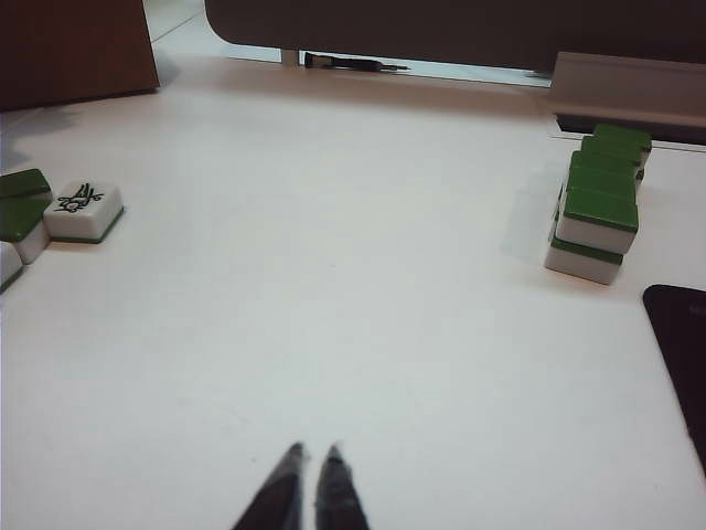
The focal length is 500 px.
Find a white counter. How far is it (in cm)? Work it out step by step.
Position in the image: (330, 276)
Endpoints: (11, 289), (641, 289)
Size in the image = 641 - 11 = 630 px
Real size ≈ 38.7 cm
Distance from the camera = focal length · real size / size in the image = 500 · 38.7 / 630 = 30.7 cm
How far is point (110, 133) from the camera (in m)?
0.464
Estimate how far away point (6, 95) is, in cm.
47.8
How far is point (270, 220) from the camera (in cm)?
36.6
